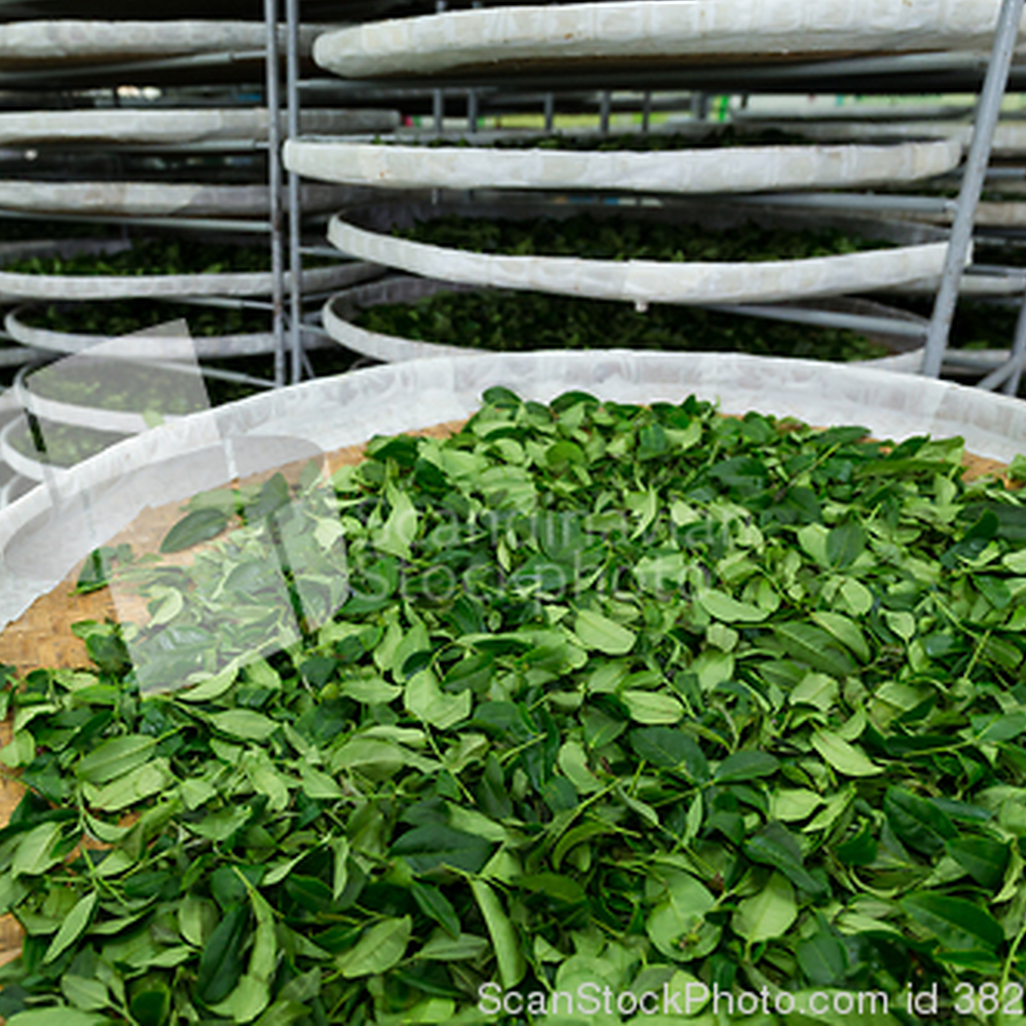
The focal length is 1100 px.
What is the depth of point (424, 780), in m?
0.975
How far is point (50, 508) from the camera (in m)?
1.358
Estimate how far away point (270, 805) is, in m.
0.950
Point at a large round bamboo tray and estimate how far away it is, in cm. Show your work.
Location: (619, 165)
Edge pixels: (285, 159), (953, 165)
Apparent size = sqrt((953 - 285)**2 + (165 - 159)**2) = 668 px
Real size ~ 98.0 cm
Distance from the camera = focal length * real size / apparent size = 1100 * 98.0 / 668 = 161.4 cm
